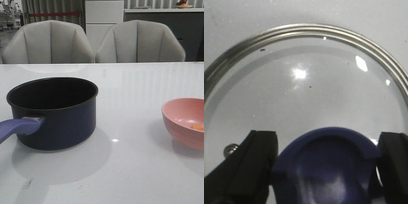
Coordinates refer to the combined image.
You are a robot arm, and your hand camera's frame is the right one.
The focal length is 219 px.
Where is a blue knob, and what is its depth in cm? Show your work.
Pixel: (326, 175)
Opposite edges: (272, 170), (375, 170)
Span in the image = 375 − 272 = 103 px
Actual span ≈ 4.7 cm
Depth = focal length × actual span ÷ span in the image = 219 × 4.7 ÷ 103 = 10.0 cm
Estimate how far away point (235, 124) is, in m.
0.16
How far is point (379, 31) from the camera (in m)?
0.17
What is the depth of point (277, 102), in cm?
16.5
